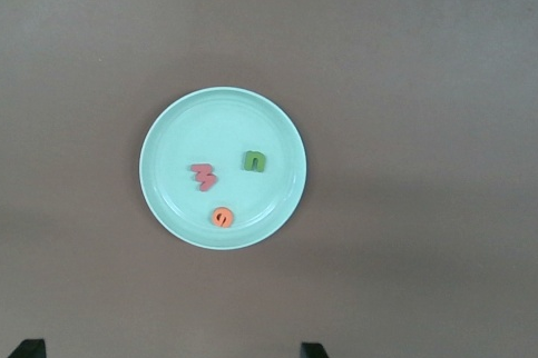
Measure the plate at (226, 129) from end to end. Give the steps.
True size: about 19.7 cm
Endpoints: (139, 168), (305, 168)
Apparent size = 305 - 139 = 166 px
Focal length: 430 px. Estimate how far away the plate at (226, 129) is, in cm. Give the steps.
Distance from the camera = focal length * true size / apparent size = 430 * 19.7 / 166 = 51.0 cm
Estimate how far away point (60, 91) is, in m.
0.52
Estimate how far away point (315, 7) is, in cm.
48.2
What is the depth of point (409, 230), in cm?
55.0
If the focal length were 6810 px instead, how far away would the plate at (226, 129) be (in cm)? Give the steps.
Distance from the camera = focal length * true size / apparent size = 6810 * 19.7 / 166 = 808.2 cm
